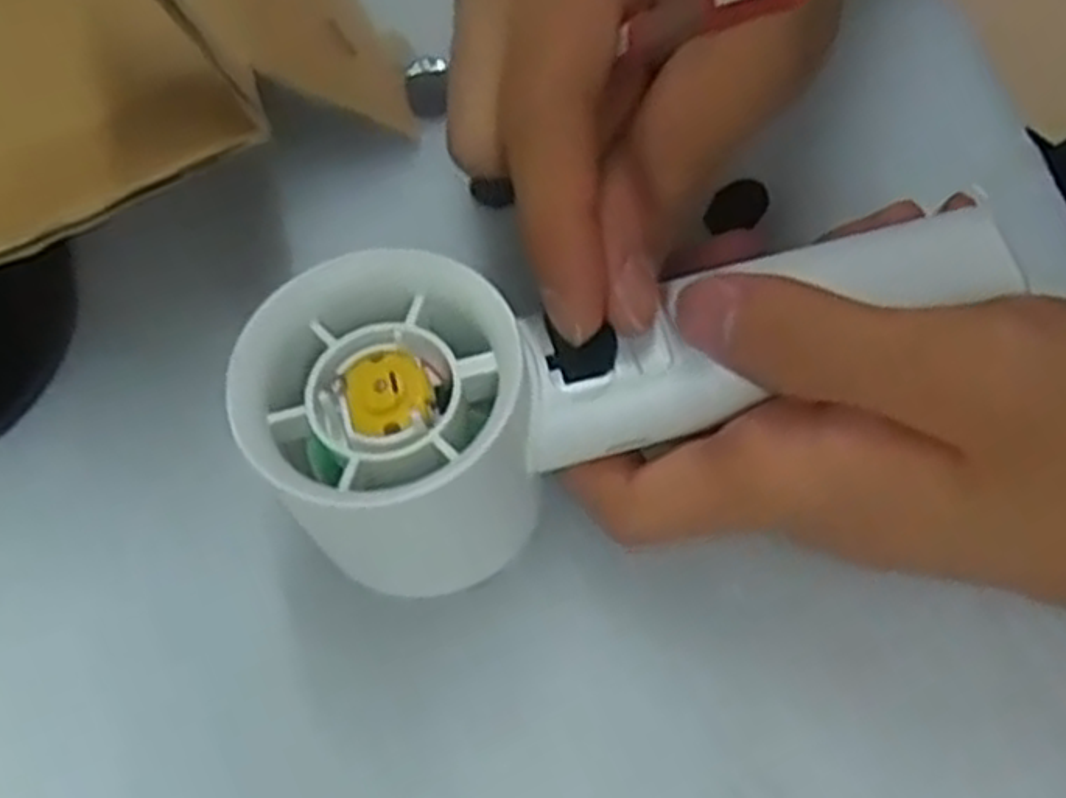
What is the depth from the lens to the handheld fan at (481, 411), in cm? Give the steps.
Edges: (331, 560), (988, 207)
Physical size parallel to the image plane ≈ 16.1 cm
Size in pixels = √((988 - 331)² + (560 - 207)²) = 746 px
Focal length ≈ 1080 px
Distance from the camera = focal length · physical size / size in pixels = 1080 · 16.1 / 746 = 23.3 cm
